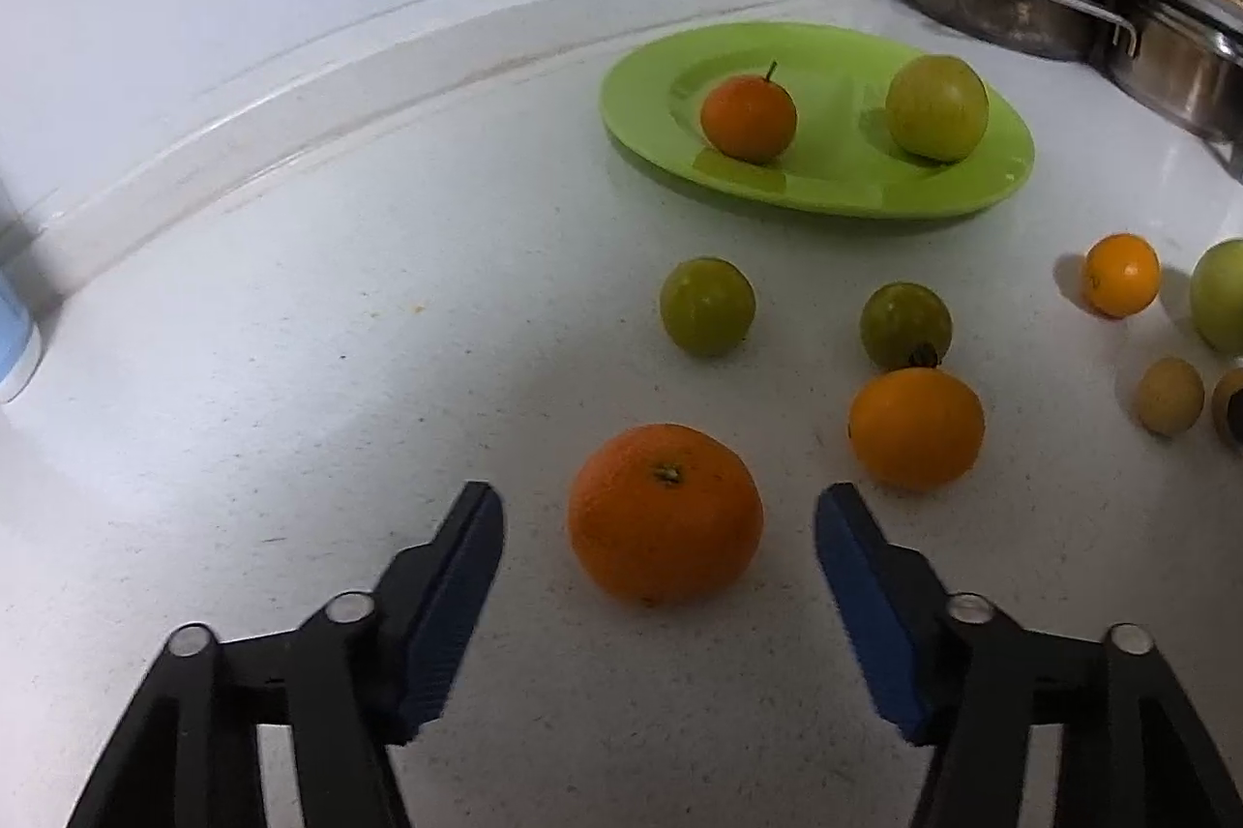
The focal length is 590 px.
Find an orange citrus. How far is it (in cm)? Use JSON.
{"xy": [663, 505], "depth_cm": 11.2}
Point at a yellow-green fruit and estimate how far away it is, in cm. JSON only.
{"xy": [936, 100], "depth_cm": 22.1}
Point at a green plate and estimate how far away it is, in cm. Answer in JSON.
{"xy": [845, 164], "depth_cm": 24.8}
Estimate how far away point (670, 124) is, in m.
0.258
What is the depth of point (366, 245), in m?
0.231
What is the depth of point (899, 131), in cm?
23.8
